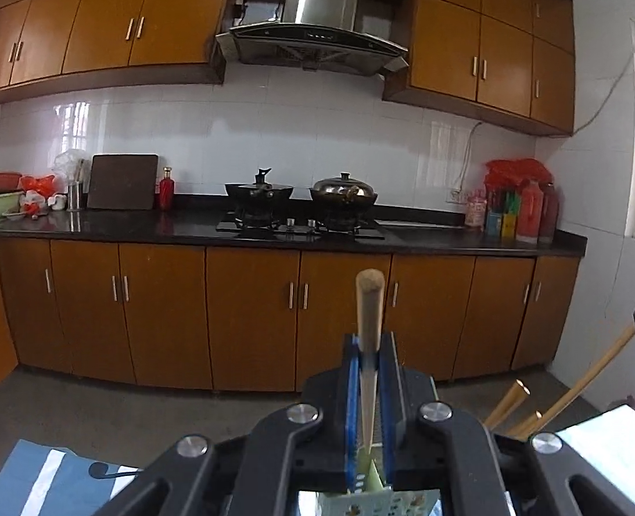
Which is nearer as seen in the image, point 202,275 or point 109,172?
point 202,275

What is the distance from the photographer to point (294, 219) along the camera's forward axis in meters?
1.614

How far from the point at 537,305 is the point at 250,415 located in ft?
5.091

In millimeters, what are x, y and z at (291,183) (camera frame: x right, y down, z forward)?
(-143, -399, 1909)

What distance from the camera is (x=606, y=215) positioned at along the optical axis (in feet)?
4.736

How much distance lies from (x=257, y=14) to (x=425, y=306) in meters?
1.779

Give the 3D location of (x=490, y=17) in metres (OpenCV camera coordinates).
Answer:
(0.873, -1.309, 1.430)

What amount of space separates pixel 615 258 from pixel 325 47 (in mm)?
1785

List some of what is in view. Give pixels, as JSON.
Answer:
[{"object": "wooden chopstick", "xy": [370, 319]}, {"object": "blue-and-white striped tablecloth", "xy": [50, 488]}]

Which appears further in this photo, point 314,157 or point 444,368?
point 314,157

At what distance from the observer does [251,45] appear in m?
1.423

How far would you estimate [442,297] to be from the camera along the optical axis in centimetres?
155.1

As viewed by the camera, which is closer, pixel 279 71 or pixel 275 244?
pixel 275 244

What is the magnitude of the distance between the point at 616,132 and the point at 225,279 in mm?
2091

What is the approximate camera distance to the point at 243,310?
1446 mm

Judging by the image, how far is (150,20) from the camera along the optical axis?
125.5cm

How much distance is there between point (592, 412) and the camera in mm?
1350

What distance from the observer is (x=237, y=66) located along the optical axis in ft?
5.630
